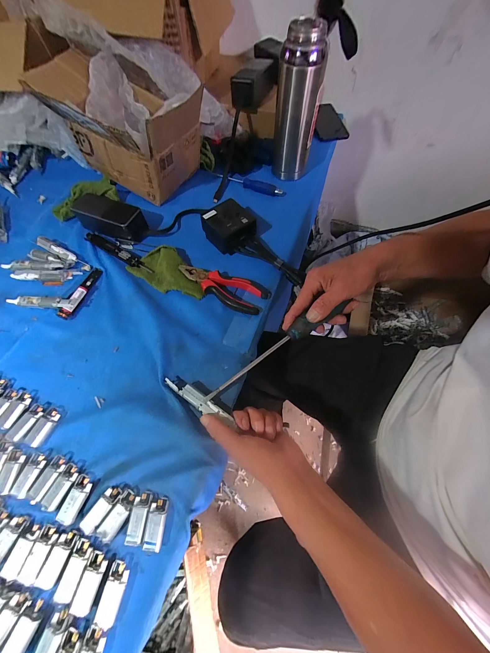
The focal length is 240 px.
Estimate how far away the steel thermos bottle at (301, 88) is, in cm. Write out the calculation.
Edge pixels: (309, 16), (284, 180)
Physical size ≈ 32.1 cm
Size in the image = sqrt((309 - 284)^2 + (180 - 16)^2) = 166 px
Distance = focal length * physical size / size in the image = 240 * 32.1 / 166 = 46.4 cm
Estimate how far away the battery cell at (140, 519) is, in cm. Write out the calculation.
Edge pixels: (145, 492), (131, 546)
Physical size ≈ 6.3 cm
Size in the image = sqrt((145 - 131)^2 + (546 - 492)^2) = 56 px
Distance = focal length * physical size / size in the image = 240 * 6.3 / 56 = 27.0 cm
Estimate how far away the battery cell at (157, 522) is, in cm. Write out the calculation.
Edge pixels: (160, 497), (150, 552)
Physical size ≈ 6.2 cm
Size in the image = sqrt((160 - 150)^2 + (552 - 497)^2) = 56 px
Distance = focal length * physical size / size in the image = 240 * 6.2 / 56 = 26.6 cm
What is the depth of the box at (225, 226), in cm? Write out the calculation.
Edge pixels: (209, 241), (251, 210)
Physical size ≈ 9.7 cm
Size in the image = sqrt((251 - 209)^2 + (241 - 210)^2) = 52 px
Distance = focal length * physical size / size in the image = 240 * 9.7 / 52 = 44.8 cm
